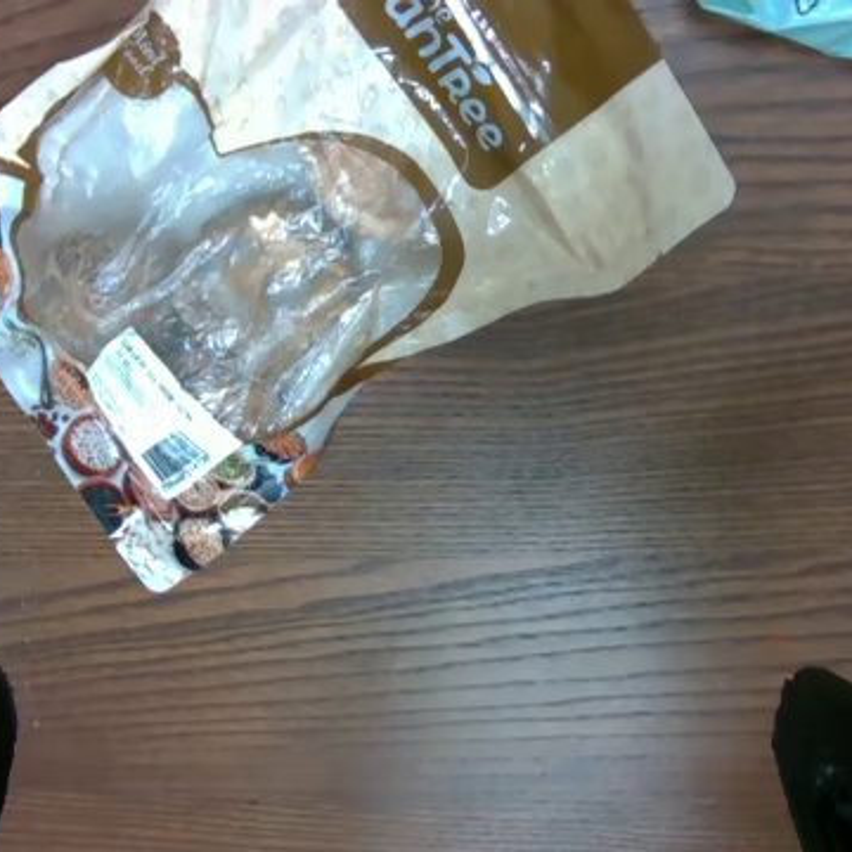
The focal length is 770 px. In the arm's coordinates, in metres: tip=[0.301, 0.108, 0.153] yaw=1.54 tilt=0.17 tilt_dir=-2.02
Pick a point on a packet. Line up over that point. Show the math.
Packet: at (280, 190)
Going straight down, the gripper lands at: (493, 356)
Offset right in the picture ≈ -0.059 m
Offset up in the picture ≈ 0.052 m
Picture right, in the arm's axes = (cos(yaw), sin(yaw)) = (cos(1.54), sin(1.54)) = (0.031, 1.000)
Picture up, in the arm's axes = (-sin(yaw), cos(yaw)) = (-1.000, 0.031)
Move = offset right × picture right + offset up × picture up = -0.059 × (0.031, 1.000) + 0.052 × (-1.000, 0.031) = (-0.054, -0.057) m
Target = tip + move = (0.301, 0.108) + (-0.054, -0.057) = (0.247, 0.051) m
Distance to move = √((-0.054)² + (-0.057)²) = 0.079 m
Already lined up (within 0.02 m)? 0.079 ≥ 0.02, so no
